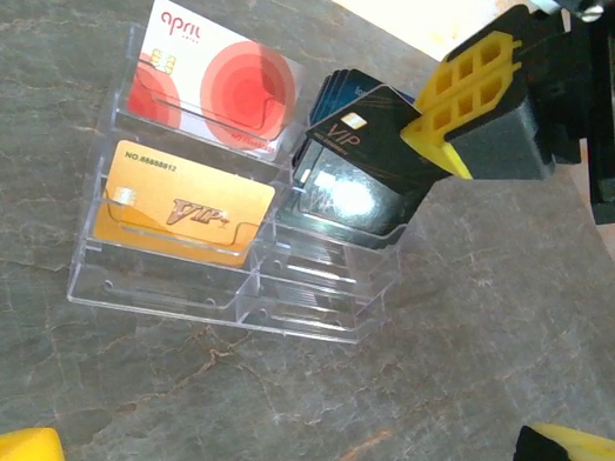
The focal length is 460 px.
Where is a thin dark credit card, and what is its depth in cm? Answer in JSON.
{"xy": [362, 133], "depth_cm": 23.9}
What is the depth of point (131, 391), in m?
0.238
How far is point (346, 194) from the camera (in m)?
0.273
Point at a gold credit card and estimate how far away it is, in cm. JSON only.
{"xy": [174, 204], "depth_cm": 23.9}
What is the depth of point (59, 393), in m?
0.220
